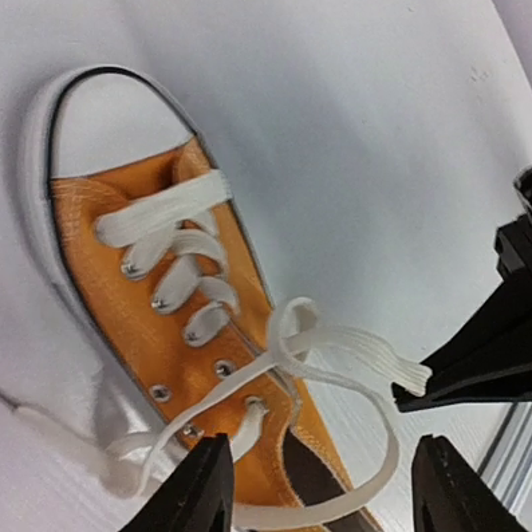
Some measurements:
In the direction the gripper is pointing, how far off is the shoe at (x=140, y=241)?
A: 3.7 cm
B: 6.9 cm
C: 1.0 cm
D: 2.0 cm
B
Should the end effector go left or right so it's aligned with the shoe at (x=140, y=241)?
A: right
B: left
B
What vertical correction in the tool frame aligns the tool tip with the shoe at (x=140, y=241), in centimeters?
up 1.7 cm
